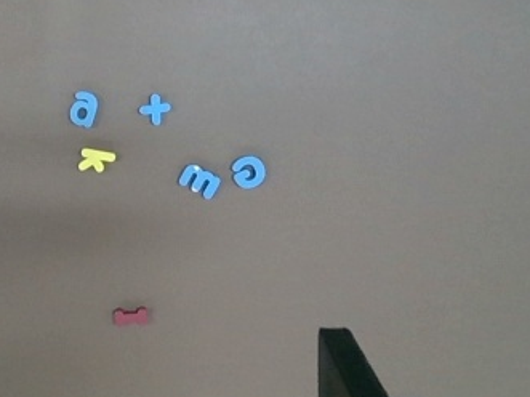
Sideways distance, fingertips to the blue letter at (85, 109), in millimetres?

left 73 millimetres

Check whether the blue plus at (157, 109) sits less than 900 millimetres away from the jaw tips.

yes

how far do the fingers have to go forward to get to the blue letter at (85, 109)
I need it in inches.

17.4 inches

